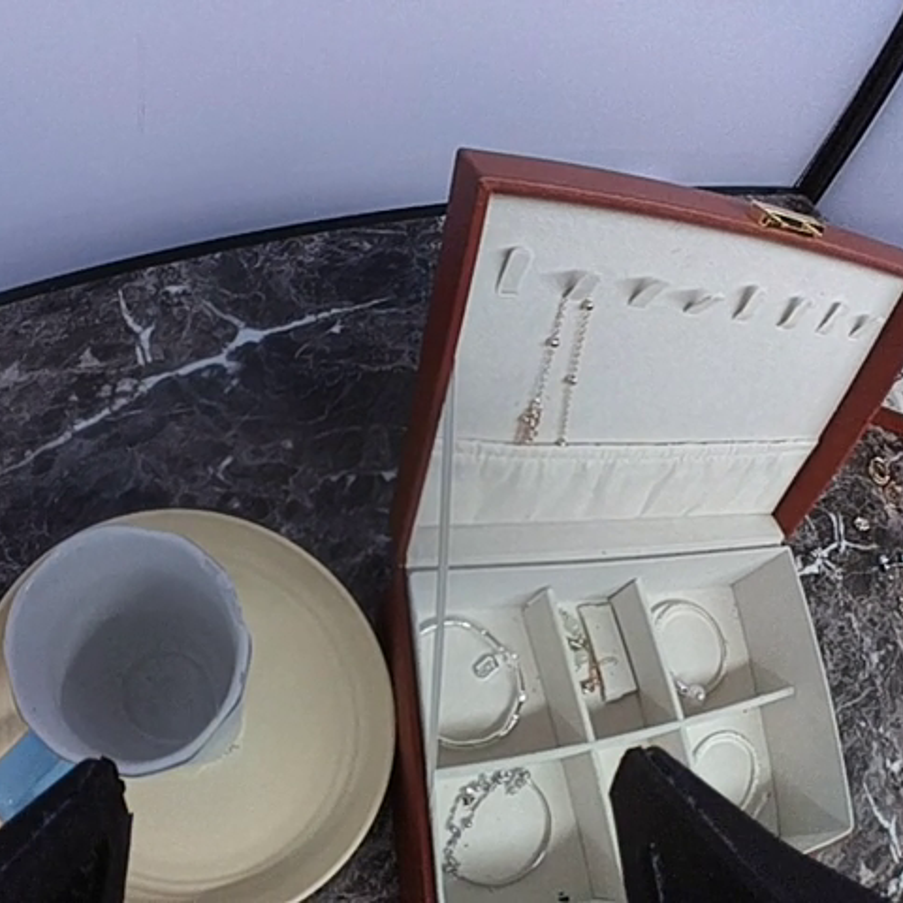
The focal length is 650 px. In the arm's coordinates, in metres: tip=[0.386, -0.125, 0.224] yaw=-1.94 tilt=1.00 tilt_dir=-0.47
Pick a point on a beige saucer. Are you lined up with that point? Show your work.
Beige saucer: pixel (264, 823)
Where the gripper would land if it went straight down: (306, 814)
Gap right in the picture: about -0.018 m
Gap up in the picture: about -0.005 m
Picture right, in the arm's axes = (cos(yaw), sin(yaw)) = (cos(-1.94), sin(-1.94)) = (-0.361, -0.933)
Picture up, in the arm's axes = (-sin(yaw), cos(yaw)) = (0.933, -0.361)
Move = gap right * picture right + gap up * picture up = -0.018 * (-0.361, -0.933) + (-0.005) * (0.933, -0.361) = (0.002, 0.019) m
Target = tip + move = (0.386, -0.125) + (0.002, 0.019) = (0.388, -0.106) m
Distance to move = sqrt(0.002^2 + 0.019^2) = 0.019 m
Lined up (within 0.02 m)? 0.019 < 0.02, so yes
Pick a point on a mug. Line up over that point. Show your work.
Mug: pixel (125, 648)
Where the gripper would land if it went straight down: (306, 814)
Gap right in the picture: about -0.081 m
Gap up in the picture: about 0.066 m
Picture right, in the arm's axes = (cos(yaw), sin(yaw)) = (cos(-1.94), sin(-1.94)) = (-0.361, -0.933)
Picture up, in the arm's axes = (-sin(yaw), cos(yaw)) = (0.933, -0.361)
Move = gap right * picture right + gap up * picture up = -0.081 * (-0.361, -0.933) + 0.066 * (0.933, -0.361) = (0.091, 0.052) m
Target = tip + move = (0.386, -0.125) + (0.091, 0.052) = (0.477, -0.073) m
Distance to move = sqrt(0.091^2 + 0.052^2) = 0.105 m
Lined up already (within 0.02 m)? 0.105 >= 0.02, so no
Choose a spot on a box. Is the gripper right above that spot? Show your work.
Box: pixel (657, 362)
Where the gripper would land if it went straight down: (306, 814)
Gap right in the picture: about 0.126 m
Gap up in the picture: about 0.152 m
Picture right, in the arm's axes = (cos(yaw), sin(yaw)) = (cos(-1.94), sin(-1.94)) = (-0.361, -0.933)
Picture up, in the arm's axes = (-sin(yaw), cos(yaw)) = (0.933, -0.361)
Move = gap right * picture right + gap up * picture up = 0.126 * (-0.361, -0.933) + 0.152 * (0.933, -0.361) = (0.096, -0.172) m
Target = tip + move = (0.386, -0.125) + (0.096, -0.172) = (0.482, -0.297) m
Distance to move = sqrt(0.096^2 + (-0.172)^2) = 0.197 m
Lined up (within 0.02 m)? 0.197 >= 0.02, so no
